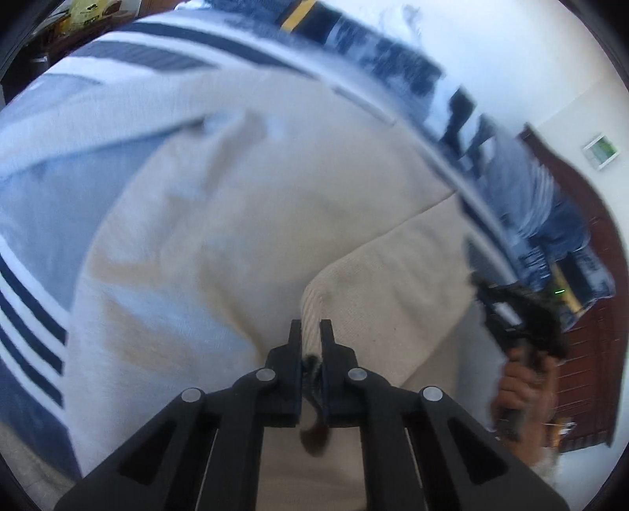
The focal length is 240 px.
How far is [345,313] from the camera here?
0.662ft

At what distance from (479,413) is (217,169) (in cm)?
50.7

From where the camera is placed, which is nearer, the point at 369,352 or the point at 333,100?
the point at 369,352

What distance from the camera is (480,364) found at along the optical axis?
0.306m

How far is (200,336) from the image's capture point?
0.494 feet

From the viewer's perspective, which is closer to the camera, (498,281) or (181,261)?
(181,261)

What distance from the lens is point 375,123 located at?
1.325 ft

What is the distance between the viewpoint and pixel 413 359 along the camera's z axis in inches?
9.01

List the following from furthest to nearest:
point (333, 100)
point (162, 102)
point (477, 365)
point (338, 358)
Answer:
point (333, 100)
point (477, 365)
point (162, 102)
point (338, 358)

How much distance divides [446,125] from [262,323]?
84.0 centimetres

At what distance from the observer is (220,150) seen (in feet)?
0.722

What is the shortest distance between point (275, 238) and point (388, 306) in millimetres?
129

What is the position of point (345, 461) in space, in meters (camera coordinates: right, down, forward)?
(0.032, 0.188, 0.170)

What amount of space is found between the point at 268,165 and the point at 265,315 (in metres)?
0.160

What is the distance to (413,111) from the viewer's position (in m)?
0.627

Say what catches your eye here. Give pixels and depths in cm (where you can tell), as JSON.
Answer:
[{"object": "cream garment", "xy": [244, 220], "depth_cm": 20.9}, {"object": "dark wooden headboard", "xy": [590, 220]}, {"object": "bed", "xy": [130, 51]}]

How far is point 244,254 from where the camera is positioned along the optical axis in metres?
0.197

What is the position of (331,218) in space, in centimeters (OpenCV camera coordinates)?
(2.2, -4.9, 26.1)
